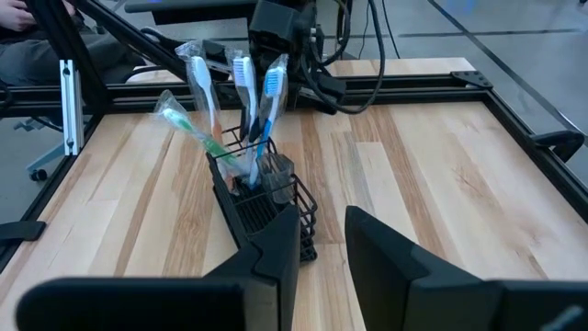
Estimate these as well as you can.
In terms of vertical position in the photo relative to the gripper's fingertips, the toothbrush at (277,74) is further up.
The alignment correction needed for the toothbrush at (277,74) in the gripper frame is 3 cm to the left and 4 cm up.
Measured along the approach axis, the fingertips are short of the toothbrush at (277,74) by 24 cm.
